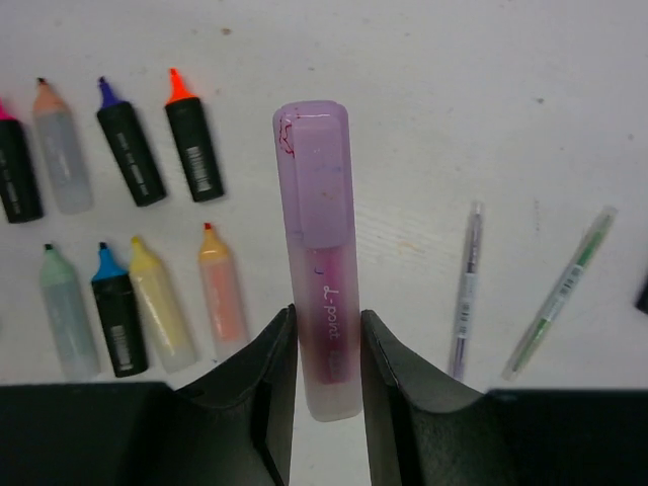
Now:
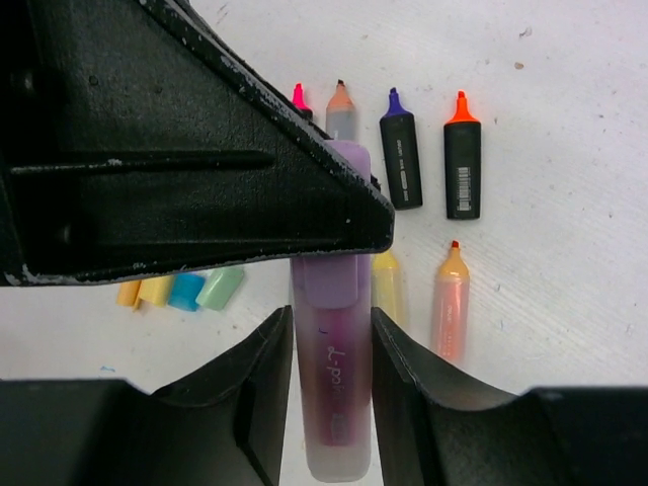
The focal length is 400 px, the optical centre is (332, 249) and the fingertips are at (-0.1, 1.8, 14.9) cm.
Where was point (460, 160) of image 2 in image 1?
[187, 141]
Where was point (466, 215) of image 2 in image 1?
[209, 194]
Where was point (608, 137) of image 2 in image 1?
[322, 88]
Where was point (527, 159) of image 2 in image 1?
[256, 124]
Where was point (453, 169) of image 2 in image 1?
[183, 151]
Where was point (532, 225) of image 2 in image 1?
[278, 187]
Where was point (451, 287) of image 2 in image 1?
[212, 269]
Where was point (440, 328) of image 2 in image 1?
[213, 312]
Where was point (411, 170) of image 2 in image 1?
[143, 162]
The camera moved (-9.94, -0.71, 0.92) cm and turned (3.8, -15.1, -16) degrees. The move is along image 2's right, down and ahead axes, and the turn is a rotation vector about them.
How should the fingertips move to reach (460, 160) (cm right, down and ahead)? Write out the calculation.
Same point in image 1: (187, 141)
Lens distortion: small
Without the rotation = (187, 141) rotated by (-3.8, 15.1, 16) degrees = (327, 154)
Disparity in x = 327 - 460 = -133 px
Pixels from centre = 327 - 332 = -5 px
Depth = (focal length * move right - pixels from centre * move ahead) / disparity = (400 * (-9.94) - (-5) * 0.92) / (-133) = (-3976 - (-4.6)) / (-133) = -3971.4 / (-133) = 29.9 cm
Right of the camera = (x - centre x) * depth / focal length = (460 - 332) * 29.9 / 400 = 9.6 cm
Down from the camera = (y - centre y) * depth / focal length = (160 - 249) * 29.9 / 400 = -6.7 cm
Offset = (right, down, depth) - fingertips = (9.6, -6.7, 29.9) - (-0.1, 1.8, 14.9) = (9.7, -8.5, 15.0) cm
Between the fingers? no
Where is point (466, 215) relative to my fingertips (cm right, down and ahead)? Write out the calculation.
Same point in image 1: (209, 194)
Lens distortion: small
Without the rotation = (209, 194) rotated by (-3.8, 15.1, 16) degrees = (332, 206)
Disparity in x = 332 - 466 = -134 px
Pixels from centre = 332 - 332 = 0 px
Depth = (focal length * move right - pixels from centre * move ahead) / disparity = (400 * (-9.94) - 0 * 0.92) / (-134) = (-3976 - 0) / (-134) = -3976 / (-134) = 29.7 cm
Right of the camera = (x - centre x) * depth / focal length = (466 - 332) * 29.7 / 400 = 9.9 cm
Down from the camera = (y - centre y) * depth / focal length = (215 - 249) * 29.7 / 400 = -2.5 cm
Offset = (right, down, depth) - fingertips = (9.9, -2.5, 29.7) - (-0.1, 1.8, 14.9) = (10.0, -4.3, 14.8) cm
Between the fingers? no
